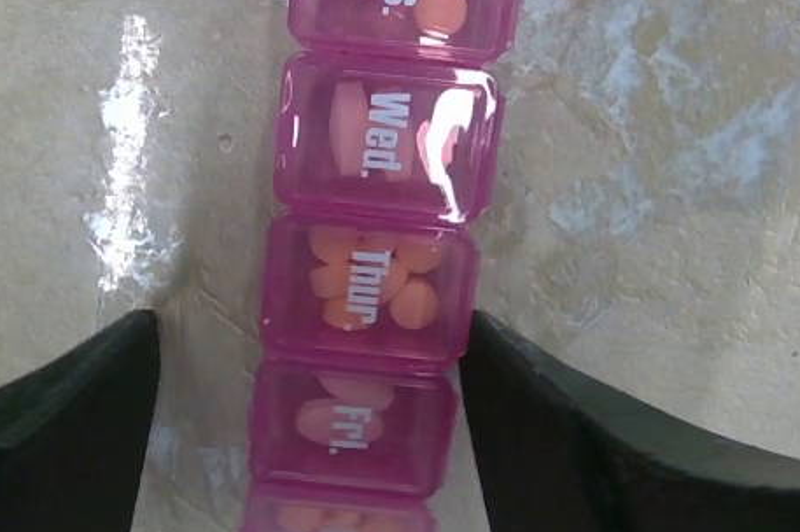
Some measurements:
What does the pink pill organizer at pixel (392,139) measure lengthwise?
0.040 m

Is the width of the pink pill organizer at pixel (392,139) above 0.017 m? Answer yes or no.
yes

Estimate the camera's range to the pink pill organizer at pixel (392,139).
0.123 m

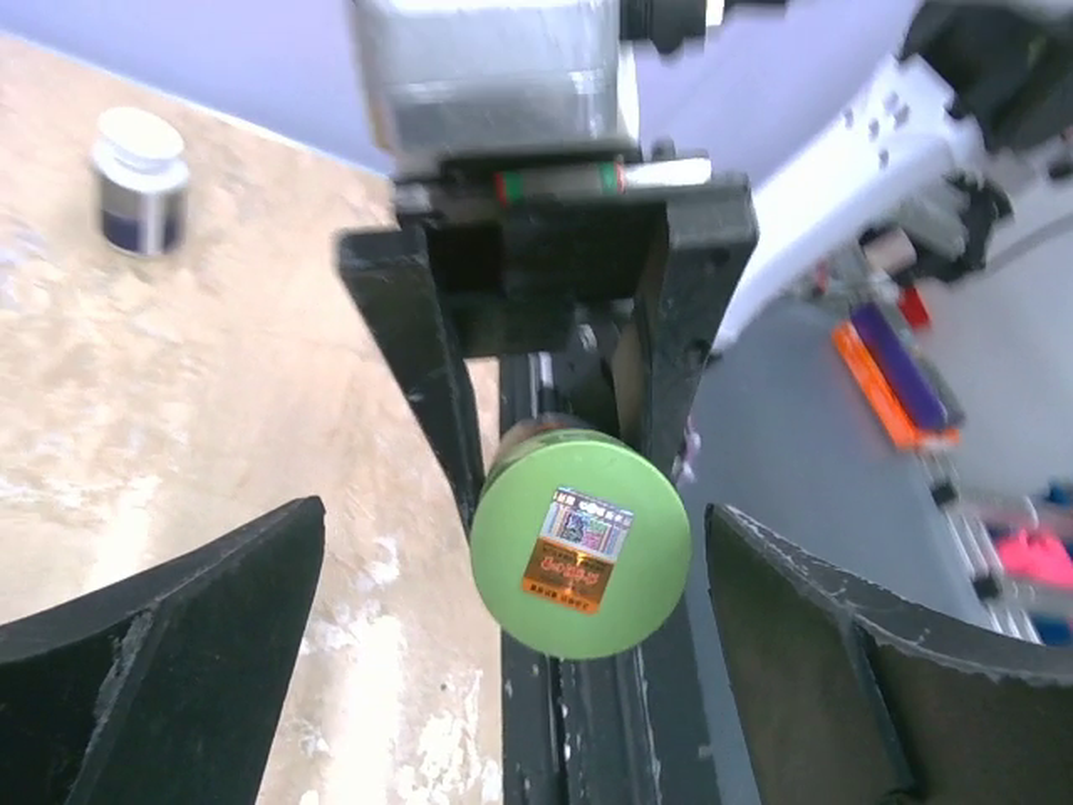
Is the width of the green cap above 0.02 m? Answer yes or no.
yes

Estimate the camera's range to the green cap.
0.146 m

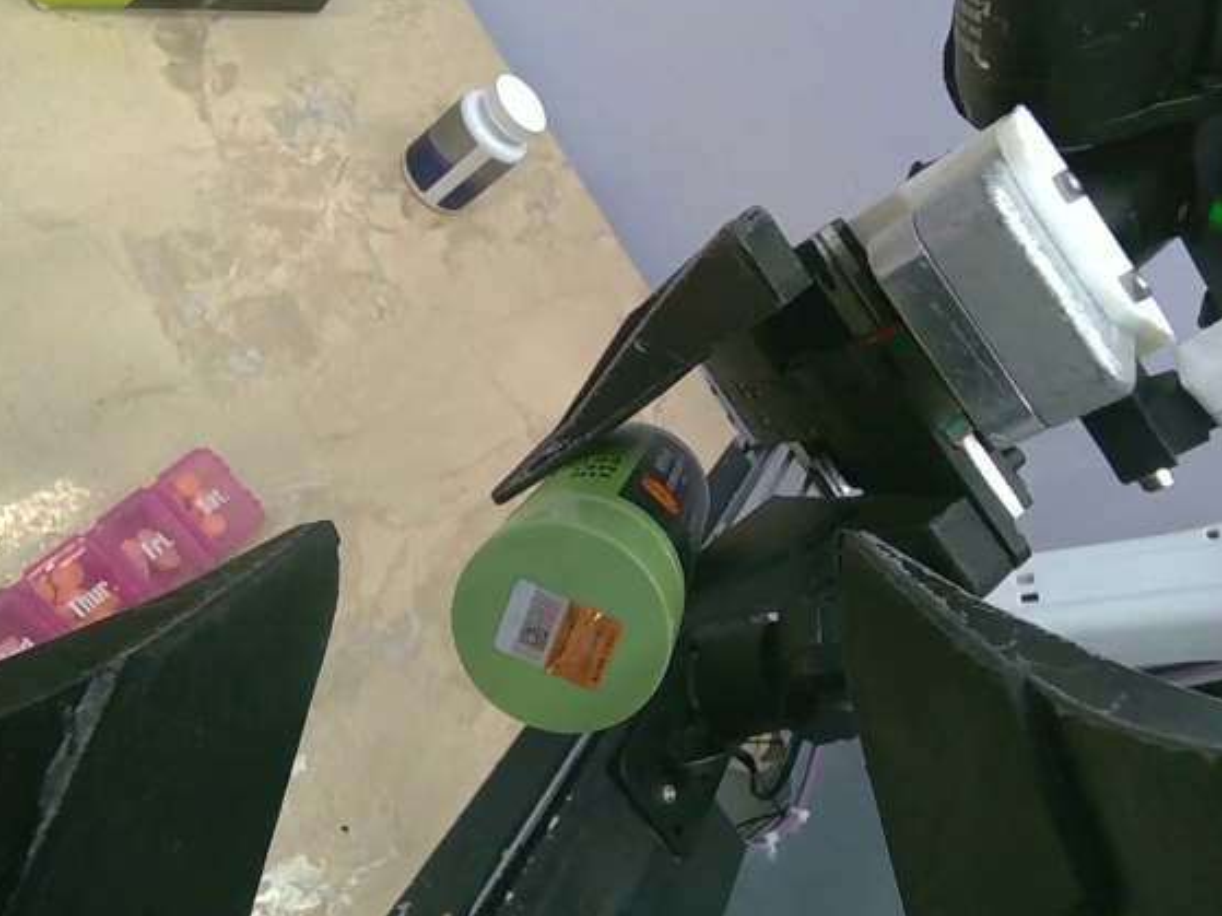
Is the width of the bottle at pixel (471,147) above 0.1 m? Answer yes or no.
no

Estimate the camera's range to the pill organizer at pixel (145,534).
0.311 m

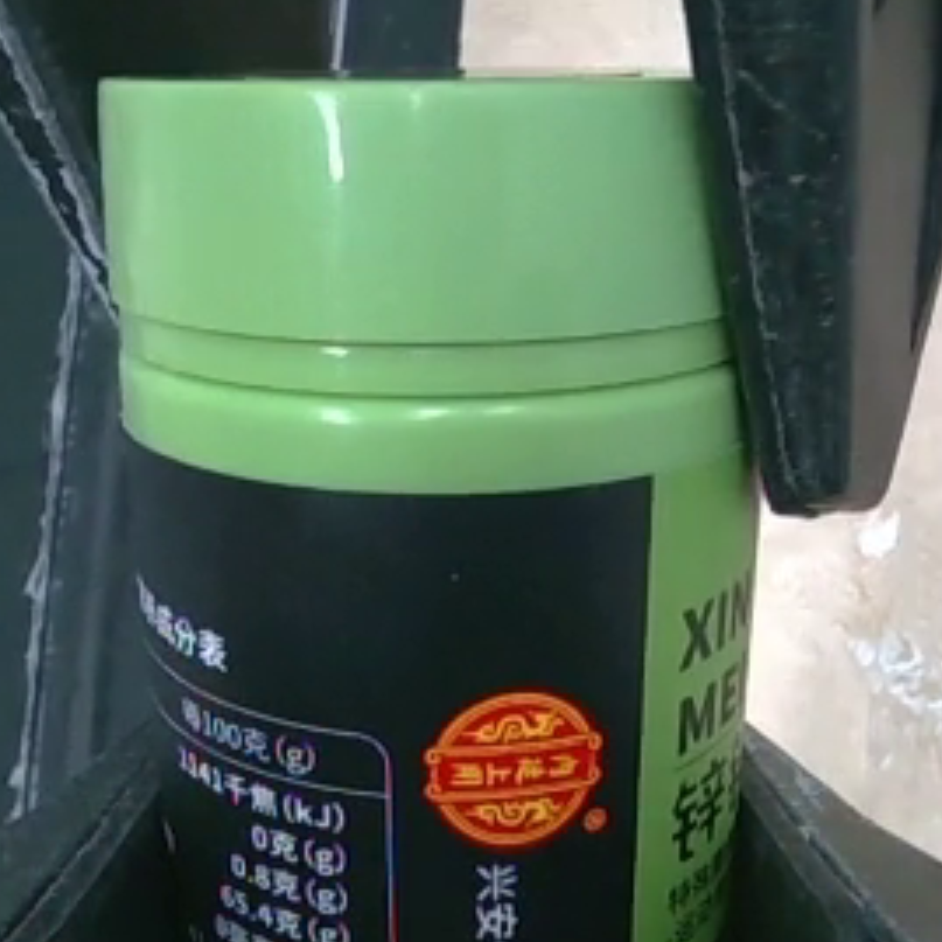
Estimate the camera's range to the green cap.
0.082 m

